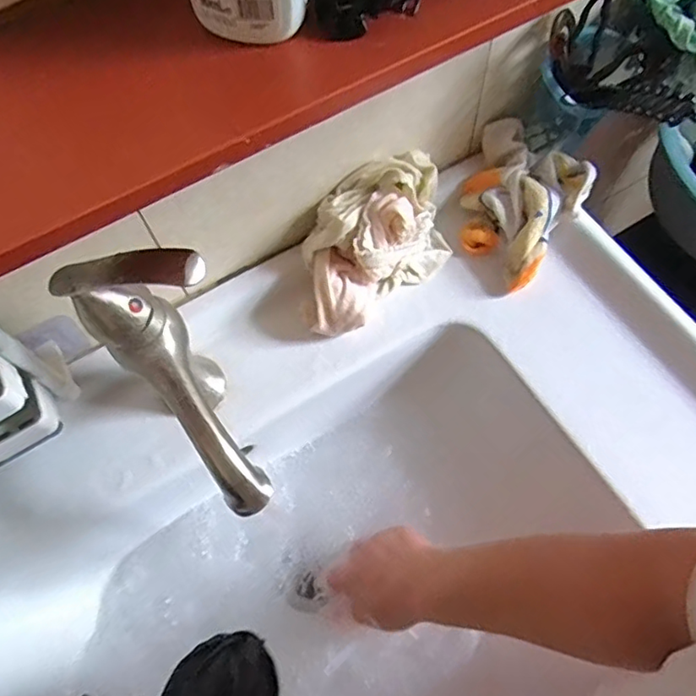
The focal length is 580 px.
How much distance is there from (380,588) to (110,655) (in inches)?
9.33

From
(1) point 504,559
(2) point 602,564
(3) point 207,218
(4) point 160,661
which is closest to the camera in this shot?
(2) point 602,564

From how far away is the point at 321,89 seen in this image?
27.8cm

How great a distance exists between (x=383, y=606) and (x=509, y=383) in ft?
0.70

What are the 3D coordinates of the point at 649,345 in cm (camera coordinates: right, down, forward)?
(26.3, -0.2, 50.3)

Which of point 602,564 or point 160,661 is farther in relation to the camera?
point 160,661

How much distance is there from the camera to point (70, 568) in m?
0.49

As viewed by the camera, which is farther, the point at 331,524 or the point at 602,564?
the point at 331,524

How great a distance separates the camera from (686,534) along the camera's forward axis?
307mm

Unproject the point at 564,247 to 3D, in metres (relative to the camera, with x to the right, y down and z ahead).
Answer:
(0.196, -0.090, 0.521)

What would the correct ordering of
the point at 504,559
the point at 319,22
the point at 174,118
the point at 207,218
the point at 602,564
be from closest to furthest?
1. the point at 319,22
2. the point at 174,118
3. the point at 602,564
4. the point at 504,559
5. the point at 207,218

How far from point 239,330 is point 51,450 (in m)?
0.18

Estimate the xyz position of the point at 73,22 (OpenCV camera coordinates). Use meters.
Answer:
(-0.122, -0.145, 0.256)

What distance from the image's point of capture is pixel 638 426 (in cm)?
47.3

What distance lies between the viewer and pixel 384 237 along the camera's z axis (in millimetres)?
472

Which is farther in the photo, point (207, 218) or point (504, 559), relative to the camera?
point (207, 218)

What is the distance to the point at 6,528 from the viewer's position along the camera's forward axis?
1.494 ft

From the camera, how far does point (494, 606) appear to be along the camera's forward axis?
388 millimetres

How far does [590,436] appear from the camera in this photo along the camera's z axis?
47.5 centimetres

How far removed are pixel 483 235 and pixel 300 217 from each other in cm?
16.9

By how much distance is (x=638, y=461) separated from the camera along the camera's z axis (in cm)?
46.6

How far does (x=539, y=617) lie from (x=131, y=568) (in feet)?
1.19

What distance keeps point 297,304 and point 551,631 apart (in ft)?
1.04
